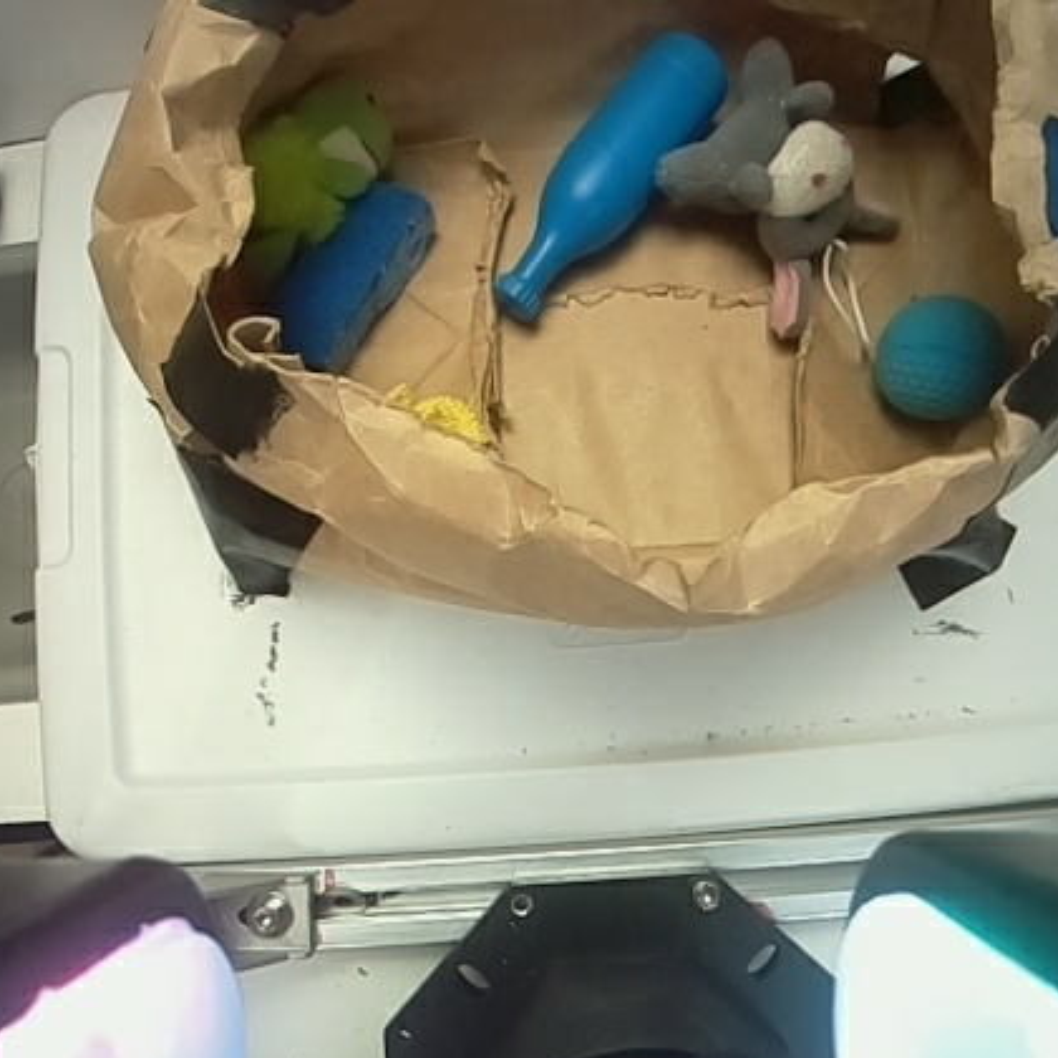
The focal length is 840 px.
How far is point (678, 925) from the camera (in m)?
0.272
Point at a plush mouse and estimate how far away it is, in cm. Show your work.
Location: (716, 175)
Opposite edges: (694, 205), (793, 84)
Span in the image = √((793 - 694)² + (205 - 84)²) = 156 px
Physical span ≈ 5.0 cm
Depth = focal length × physical span / span in the image = 840 × 5.0 / 156 = 26.9 cm
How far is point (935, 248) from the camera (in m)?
0.288
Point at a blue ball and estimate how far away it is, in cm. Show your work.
Location: (940, 351)
Opposite edges: (875, 357), (1003, 357)
Span in the image = 1003 - 875 = 128 px
Physical span ≈ 3.9 cm
Depth = focal length × physical span / span in the image = 840 × 3.9 / 128 = 25.6 cm
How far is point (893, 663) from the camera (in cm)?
28.7
